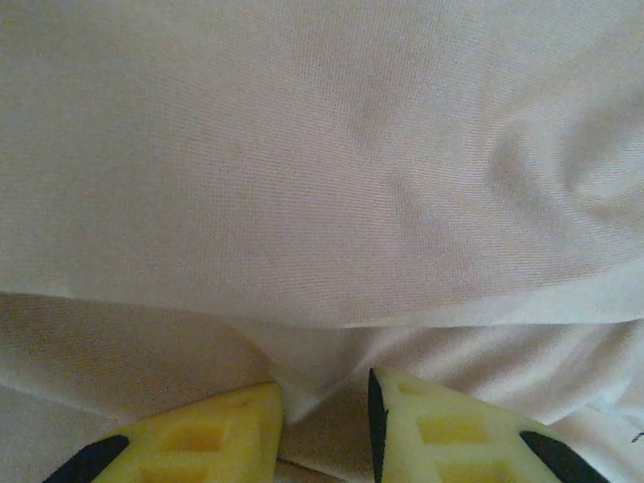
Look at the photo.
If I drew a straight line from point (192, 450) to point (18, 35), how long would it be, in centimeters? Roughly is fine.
roughly 7cm
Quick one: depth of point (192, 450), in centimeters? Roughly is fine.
Approximately 7cm.
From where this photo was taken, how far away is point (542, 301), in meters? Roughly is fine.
Around 0.11m.
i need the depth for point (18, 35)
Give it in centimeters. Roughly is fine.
The camera is 6cm from point (18, 35).
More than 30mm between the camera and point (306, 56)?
yes
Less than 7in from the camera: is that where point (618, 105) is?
yes
